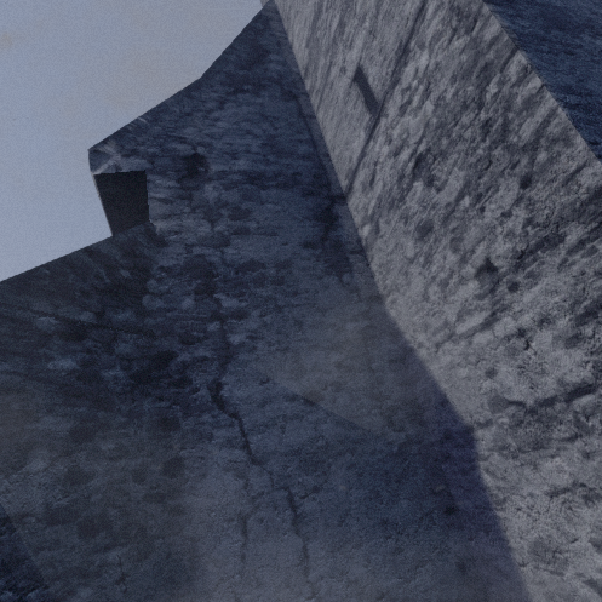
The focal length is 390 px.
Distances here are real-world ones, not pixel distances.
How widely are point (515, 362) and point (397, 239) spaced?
1.82 meters

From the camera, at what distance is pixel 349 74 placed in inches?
190

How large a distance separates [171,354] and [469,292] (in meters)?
2.67

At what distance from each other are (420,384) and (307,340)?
1240mm

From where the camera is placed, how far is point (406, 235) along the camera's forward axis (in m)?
3.88

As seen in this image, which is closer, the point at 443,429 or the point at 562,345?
the point at 562,345

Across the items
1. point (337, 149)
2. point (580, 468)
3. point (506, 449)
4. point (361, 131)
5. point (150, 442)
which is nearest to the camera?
point (580, 468)

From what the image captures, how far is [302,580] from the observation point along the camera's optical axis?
113 inches

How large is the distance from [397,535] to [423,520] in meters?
0.28

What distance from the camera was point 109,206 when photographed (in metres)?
4.95

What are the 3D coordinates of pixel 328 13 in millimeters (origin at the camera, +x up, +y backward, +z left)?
(3636, -5261, -376)

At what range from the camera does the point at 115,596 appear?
2426 millimetres

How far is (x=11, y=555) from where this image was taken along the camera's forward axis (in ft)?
7.12

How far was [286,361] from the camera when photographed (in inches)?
151

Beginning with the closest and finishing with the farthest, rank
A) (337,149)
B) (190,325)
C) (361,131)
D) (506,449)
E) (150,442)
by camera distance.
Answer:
(506,449), (150,442), (190,325), (361,131), (337,149)

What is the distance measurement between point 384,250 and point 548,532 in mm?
2941

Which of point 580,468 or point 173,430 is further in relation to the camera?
point 173,430

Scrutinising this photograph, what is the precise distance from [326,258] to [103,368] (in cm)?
260

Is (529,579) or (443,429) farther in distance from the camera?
(443,429)

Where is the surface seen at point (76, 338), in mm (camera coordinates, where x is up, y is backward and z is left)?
(-304, -3109, 1736)

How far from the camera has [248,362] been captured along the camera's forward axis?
3.74 metres

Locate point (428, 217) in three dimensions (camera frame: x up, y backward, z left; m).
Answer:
(0.75, -3.53, -1.16)

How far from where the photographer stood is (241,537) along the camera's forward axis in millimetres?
2957
